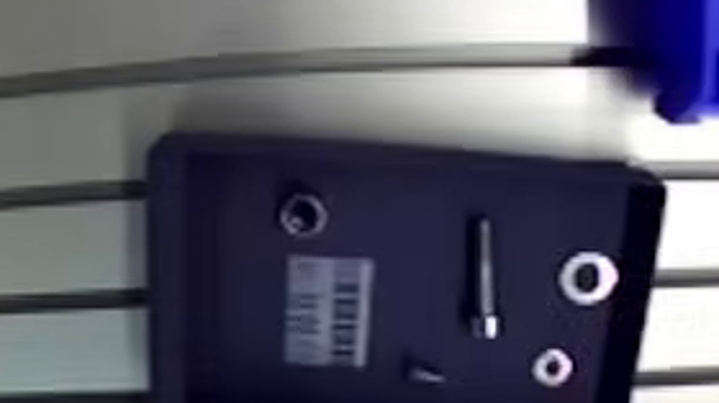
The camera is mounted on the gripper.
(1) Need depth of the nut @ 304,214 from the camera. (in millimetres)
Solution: Estimated at 408 millimetres.
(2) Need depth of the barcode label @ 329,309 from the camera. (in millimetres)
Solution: Estimated at 428 millimetres.
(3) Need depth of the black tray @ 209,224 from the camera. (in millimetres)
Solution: Estimated at 413 millimetres.
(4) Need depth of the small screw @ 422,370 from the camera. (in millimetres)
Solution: Estimated at 436 millimetres.
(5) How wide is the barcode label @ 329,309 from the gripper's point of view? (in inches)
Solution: Roughly 1.4 inches.
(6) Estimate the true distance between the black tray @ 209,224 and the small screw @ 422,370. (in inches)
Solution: I get 4.4 inches.
